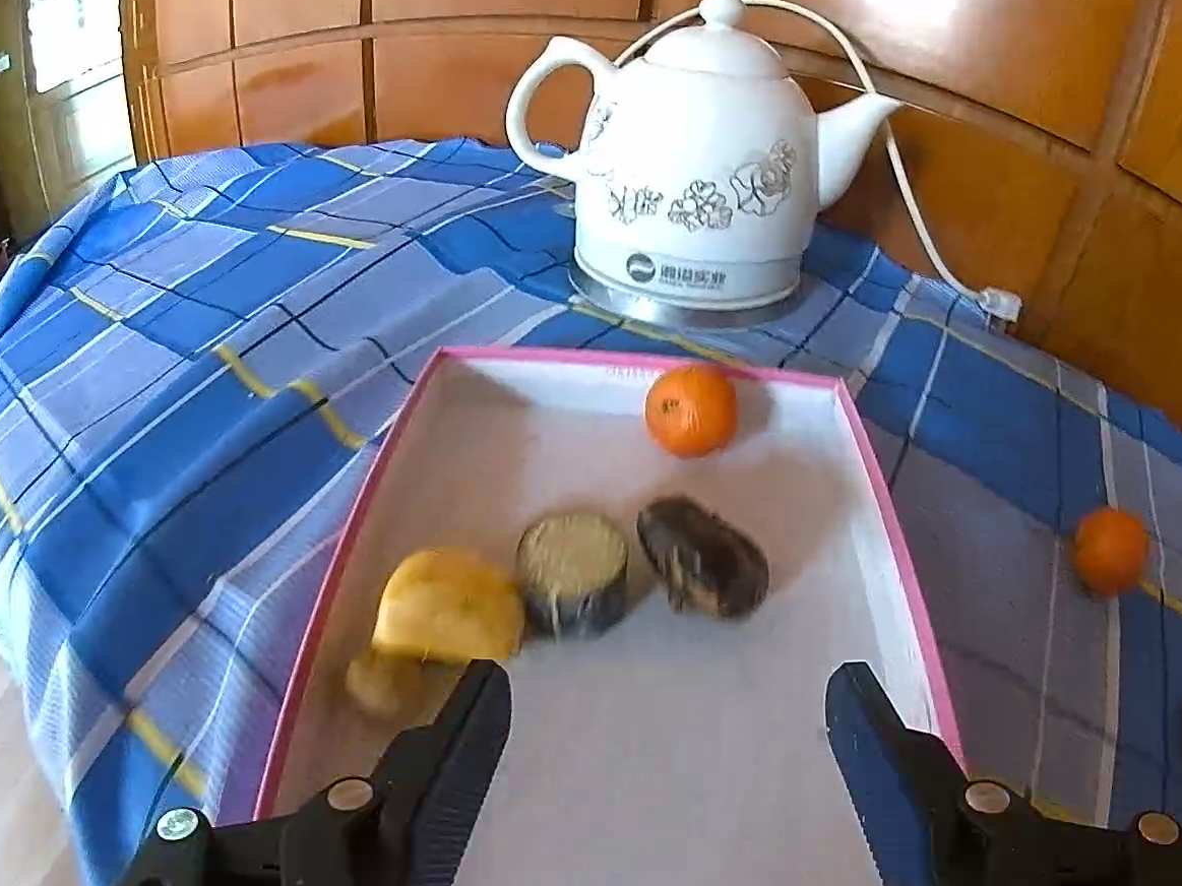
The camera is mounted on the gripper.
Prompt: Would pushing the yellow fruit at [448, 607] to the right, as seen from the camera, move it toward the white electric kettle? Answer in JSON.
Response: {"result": "yes"}

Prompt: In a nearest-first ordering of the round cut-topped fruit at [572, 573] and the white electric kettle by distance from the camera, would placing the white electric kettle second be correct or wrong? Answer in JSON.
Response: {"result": "correct"}

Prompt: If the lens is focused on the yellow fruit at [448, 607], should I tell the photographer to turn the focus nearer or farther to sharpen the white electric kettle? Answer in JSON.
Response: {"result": "farther"}

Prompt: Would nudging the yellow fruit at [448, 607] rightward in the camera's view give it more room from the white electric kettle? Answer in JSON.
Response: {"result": "no"}

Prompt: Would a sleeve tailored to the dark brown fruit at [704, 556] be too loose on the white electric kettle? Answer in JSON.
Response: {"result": "no"}

